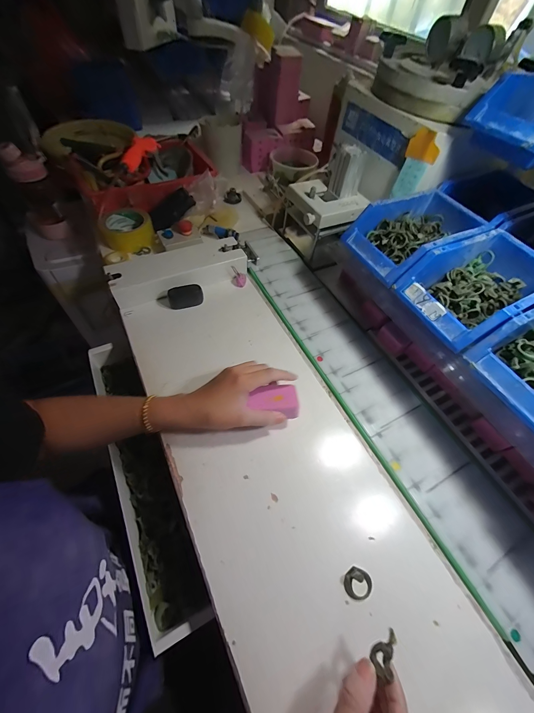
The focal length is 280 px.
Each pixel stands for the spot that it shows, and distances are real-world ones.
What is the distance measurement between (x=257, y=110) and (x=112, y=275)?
74.2cm

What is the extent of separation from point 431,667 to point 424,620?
0.035 meters

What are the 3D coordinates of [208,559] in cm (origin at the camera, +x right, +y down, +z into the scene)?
(-6.7, 23.0, 31.8)

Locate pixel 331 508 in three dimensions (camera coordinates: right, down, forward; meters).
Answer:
(0.081, 0.193, 0.353)

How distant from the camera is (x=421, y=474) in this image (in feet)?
1.243

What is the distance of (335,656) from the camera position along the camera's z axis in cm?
28.1

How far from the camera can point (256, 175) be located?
812mm

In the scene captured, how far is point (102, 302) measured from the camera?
749 millimetres

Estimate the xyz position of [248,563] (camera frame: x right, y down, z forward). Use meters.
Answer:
(-0.021, 0.236, 0.319)

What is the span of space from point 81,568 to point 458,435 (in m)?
0.487

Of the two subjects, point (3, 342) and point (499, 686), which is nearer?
point (499, 686)

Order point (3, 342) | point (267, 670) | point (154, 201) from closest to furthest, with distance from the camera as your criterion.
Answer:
point (267, 670)
point (154, 201)
point (3, 342)

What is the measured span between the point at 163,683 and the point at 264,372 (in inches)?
14.95

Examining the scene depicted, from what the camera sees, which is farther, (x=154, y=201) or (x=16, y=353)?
(x=16, y=353)

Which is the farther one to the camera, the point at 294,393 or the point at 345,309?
the point at 345,309

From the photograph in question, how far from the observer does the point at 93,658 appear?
0.230 meters

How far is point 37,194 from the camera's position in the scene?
64.2 centimetres

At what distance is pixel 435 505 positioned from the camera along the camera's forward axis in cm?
35.9

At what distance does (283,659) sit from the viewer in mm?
278

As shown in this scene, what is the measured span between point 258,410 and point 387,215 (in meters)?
0.357

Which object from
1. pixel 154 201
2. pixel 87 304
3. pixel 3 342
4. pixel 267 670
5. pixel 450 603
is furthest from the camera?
pixel 3 342

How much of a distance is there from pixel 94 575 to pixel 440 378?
519mm

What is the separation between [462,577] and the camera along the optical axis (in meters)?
0.323
